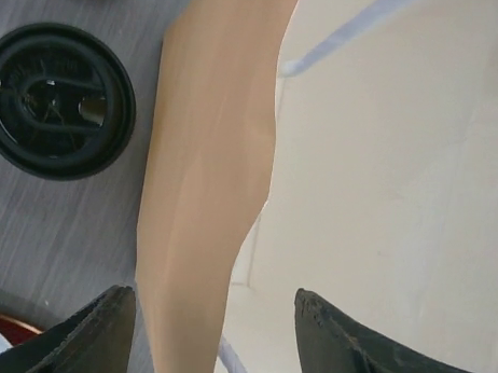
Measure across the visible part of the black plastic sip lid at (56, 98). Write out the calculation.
Real size ≈ 8.5 cm
Opposite edges: (14, 163), (96, 39)
Size in pixels = √((96 - 14)² + (163 - 39)²) = 149 px
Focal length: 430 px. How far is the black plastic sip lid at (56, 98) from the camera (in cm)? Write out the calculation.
Depth = focal length × real size / size in pixels = 430 × 8.5 / 149 = 24.5 cm
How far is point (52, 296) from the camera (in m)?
0.38
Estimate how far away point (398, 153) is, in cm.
40.8
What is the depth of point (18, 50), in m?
0.23
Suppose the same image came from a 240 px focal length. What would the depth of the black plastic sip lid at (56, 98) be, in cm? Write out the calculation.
Depth = focal length × real size / size in pixels = 240 × 8.5 / 149 = 13.7 cm
